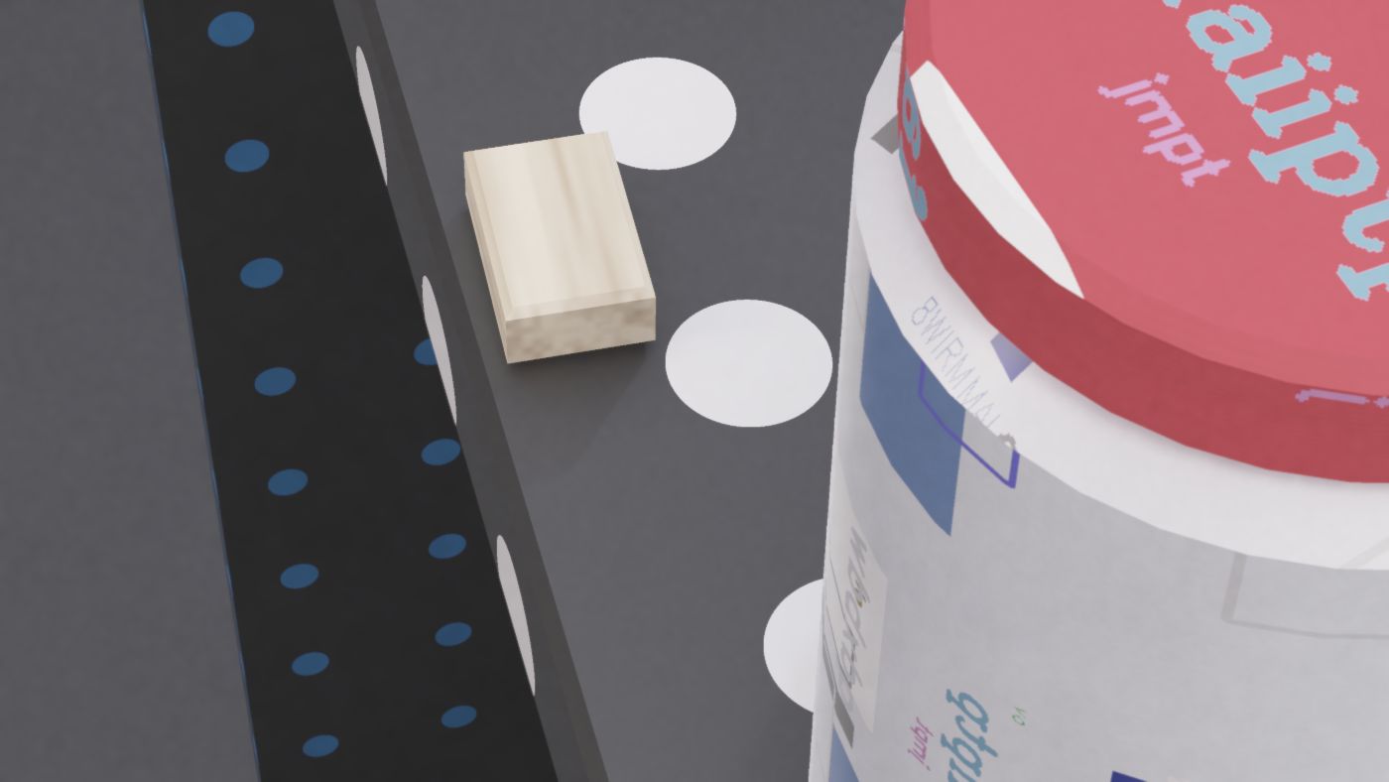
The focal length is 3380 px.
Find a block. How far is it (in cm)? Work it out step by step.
Position in the image: (559, 247)
Opposite edges: (483, 265), (635, 227)
Size in pixels = √((635 - 483)² + (265 - 227)²) = 157 px
True size ≈ 2.1 cm
Depth = focal length · true size / size in pixels = 3380 · 2.1 / 157 = 45.2 cm
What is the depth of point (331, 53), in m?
1.013
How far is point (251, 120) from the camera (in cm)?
102.5
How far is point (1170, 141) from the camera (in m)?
0.278
